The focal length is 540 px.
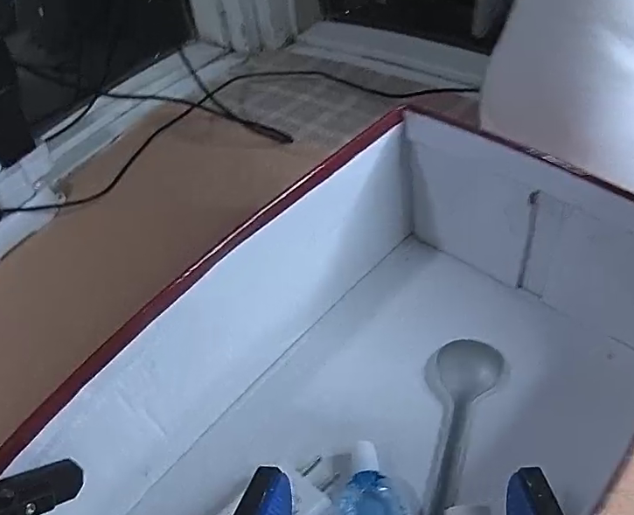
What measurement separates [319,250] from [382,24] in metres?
0.39

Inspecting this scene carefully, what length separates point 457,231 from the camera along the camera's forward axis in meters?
0.33

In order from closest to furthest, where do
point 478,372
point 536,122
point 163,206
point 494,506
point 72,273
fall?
1. point 494,506
2. point 478,372
3. point 536,122
4. point 72,273
5. point 163,206

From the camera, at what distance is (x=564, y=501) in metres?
0.22

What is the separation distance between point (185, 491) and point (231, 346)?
0.264ft

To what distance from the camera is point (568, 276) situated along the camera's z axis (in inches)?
10.96

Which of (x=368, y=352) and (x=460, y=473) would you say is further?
(x=368, y=352)

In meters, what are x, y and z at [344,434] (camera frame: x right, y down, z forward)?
(0.013, 0.091, 0.266)

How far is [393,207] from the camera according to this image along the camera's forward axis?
0.33 metres

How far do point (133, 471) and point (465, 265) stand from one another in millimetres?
232

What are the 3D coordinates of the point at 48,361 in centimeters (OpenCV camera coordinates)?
(-19.0, 6.5, 34.0)

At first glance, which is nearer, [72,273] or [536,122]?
[536,122]

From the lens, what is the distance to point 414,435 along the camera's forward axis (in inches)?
10.20

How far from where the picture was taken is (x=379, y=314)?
1.040ft

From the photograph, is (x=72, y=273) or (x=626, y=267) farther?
(x=72, y=273)

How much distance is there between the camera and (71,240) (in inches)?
16.89

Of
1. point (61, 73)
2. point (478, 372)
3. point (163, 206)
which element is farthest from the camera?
point (61, 73)

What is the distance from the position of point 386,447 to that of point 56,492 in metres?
0.16

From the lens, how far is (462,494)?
0.762ft

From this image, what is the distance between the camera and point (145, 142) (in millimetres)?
520

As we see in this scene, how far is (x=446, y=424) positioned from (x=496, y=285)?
0.10m

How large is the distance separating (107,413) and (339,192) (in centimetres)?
15.8

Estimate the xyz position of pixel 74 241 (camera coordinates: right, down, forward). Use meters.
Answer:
(-0.207, -0.019, 0.428)
